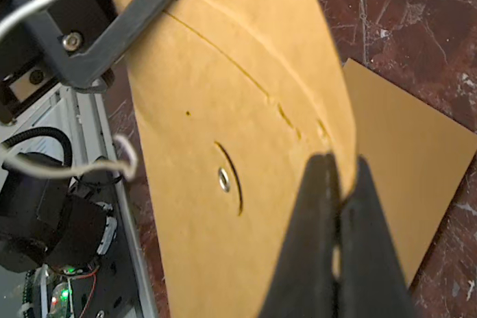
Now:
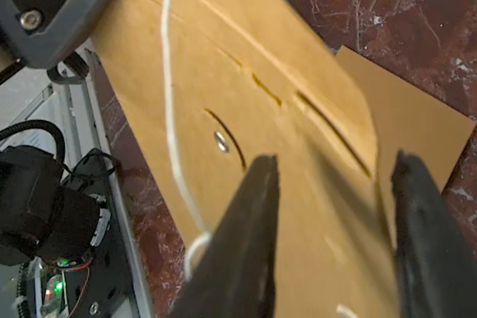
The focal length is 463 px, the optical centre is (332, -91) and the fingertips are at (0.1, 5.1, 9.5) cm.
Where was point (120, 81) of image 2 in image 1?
[140, 101]
